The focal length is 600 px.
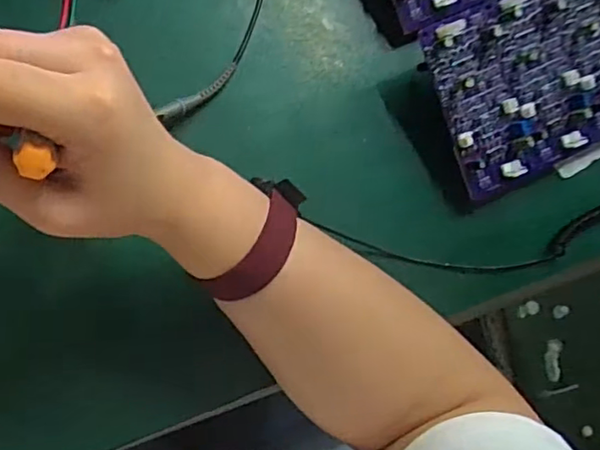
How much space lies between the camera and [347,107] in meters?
0.406

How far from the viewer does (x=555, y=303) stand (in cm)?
75.1

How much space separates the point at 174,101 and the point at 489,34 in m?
0.199

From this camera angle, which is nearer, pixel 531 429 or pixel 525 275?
pixel 531 429

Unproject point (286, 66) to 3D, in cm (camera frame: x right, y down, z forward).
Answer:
(-1.0, -10.3, 39.6)

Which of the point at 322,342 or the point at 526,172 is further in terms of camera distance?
the point at 526,172

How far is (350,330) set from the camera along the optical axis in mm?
311

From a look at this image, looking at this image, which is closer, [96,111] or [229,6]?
[96,111]

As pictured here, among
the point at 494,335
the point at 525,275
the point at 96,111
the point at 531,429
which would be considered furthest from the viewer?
the point at 494,335

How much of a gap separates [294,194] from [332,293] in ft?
0.179

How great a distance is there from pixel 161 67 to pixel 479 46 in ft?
0.652

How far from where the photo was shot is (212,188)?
0.278m

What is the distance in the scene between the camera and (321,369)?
0.317 metres

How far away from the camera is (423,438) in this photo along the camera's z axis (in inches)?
12.48

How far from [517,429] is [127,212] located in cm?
21.0

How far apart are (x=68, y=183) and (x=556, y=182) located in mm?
334

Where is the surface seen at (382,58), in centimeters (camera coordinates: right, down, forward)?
(5.3, -11.0, 41.3)

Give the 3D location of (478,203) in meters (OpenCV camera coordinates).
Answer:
(0.115, -0.014, 0.419)

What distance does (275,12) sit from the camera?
0.399 metres

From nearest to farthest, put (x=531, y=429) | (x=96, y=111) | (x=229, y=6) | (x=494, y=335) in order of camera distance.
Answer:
1. (x=96, y=111)
2. (x=531, y=429)
3. (x=229, y=6)
4. (x=494, y=335)

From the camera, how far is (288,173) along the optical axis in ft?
1.303

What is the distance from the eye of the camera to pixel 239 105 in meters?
0.384

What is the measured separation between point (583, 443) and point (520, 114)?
0.496 meters
